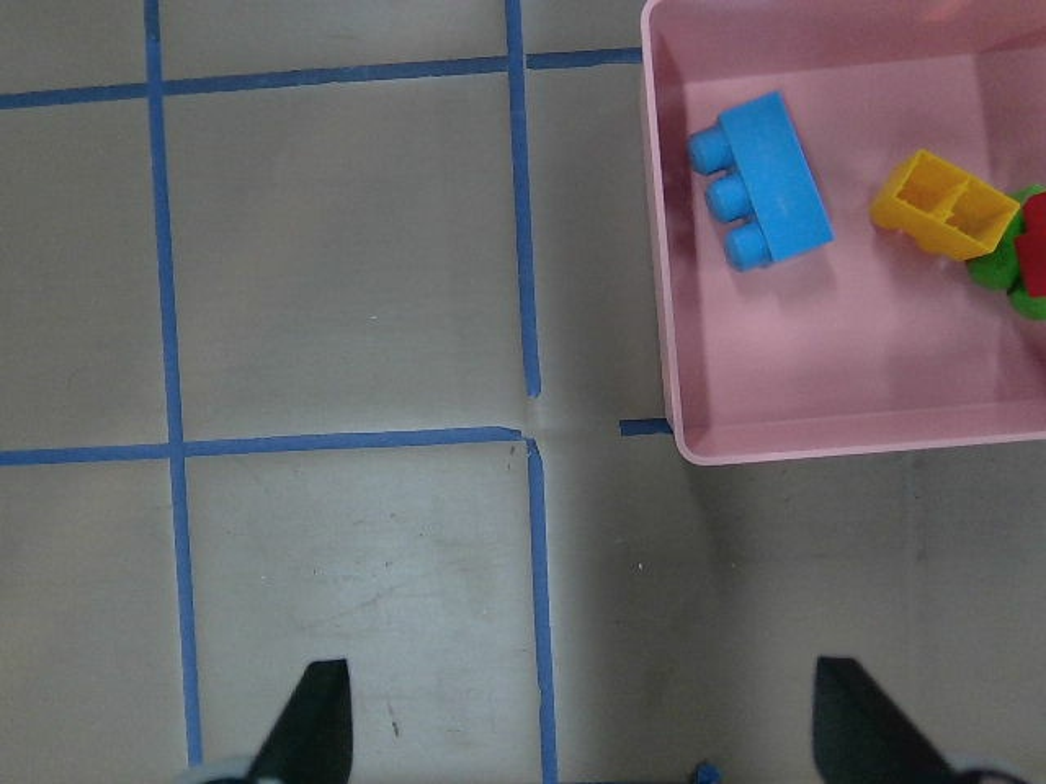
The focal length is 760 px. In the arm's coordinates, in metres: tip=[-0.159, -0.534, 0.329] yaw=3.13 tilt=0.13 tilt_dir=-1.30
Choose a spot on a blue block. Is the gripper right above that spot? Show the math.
Blue block: at (762, 177)
Going straight down, the gripper lands at: (571, 489)
Gap right in the image ≈ 0.117 m
Gap up in the image ≈ 0.187 m
Image right, in the arm's axes = (cos(yaw), sin(yaw)) = (cos(3.13), sin(3.13)) = (-1.000, 0.012)
Image up, in the arm's axes = (-sin(yaw), cos(yaw)) = (-0.012, -1.000)
Move = gap right * image right + gap up * image up = 0.117 * (-1.000, 0.012) + 0.187 * (-0.012, -1.000) = (-0.119, -0.186) m
New position = tip + move = (-0.159, -0.534) + (-0.119, -0.186) = (-0.278, -0.720) m
Distance to move = sqrt((-0.119)^2 + (-0.186)^2) = 0.221 m
Lined up (within 0.02 m)? 0.221 >= 0.02, so no
